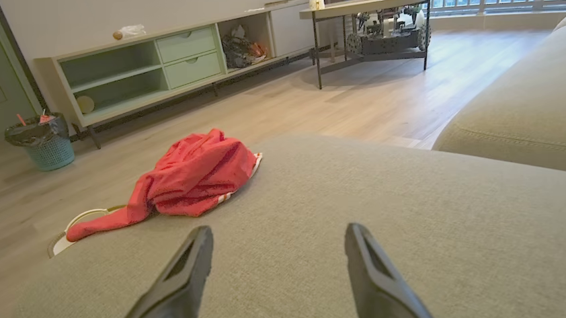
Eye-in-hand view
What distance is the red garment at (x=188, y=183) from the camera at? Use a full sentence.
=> The red garment at (x=188, y=183) is at a depth of 36.7 centimetres.
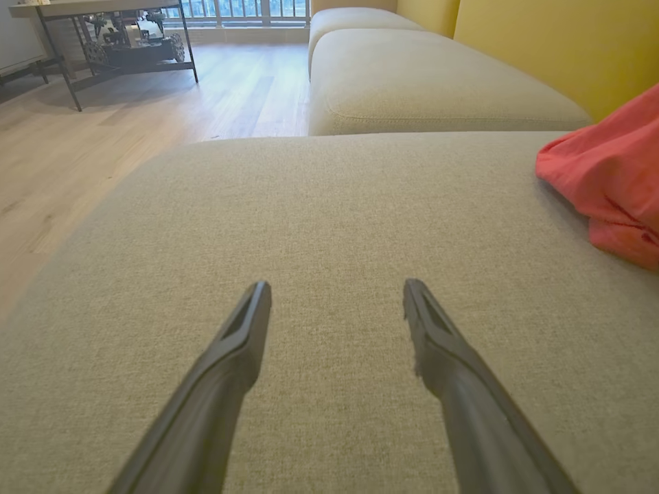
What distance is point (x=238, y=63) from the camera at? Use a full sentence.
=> Point (x=238, y=63) is at a depth of 233.2 centimetres.
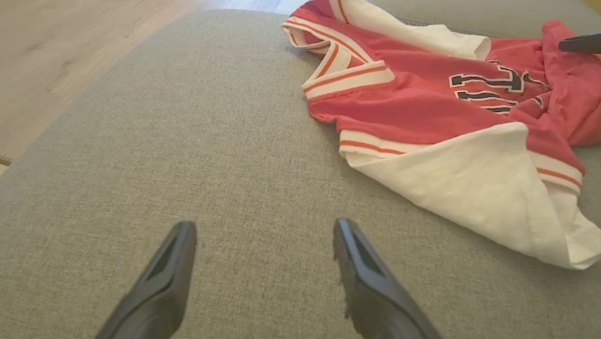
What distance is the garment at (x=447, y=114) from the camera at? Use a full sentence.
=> The garment at (x=447, y=114) is at a depth of 25.0 centimetres.
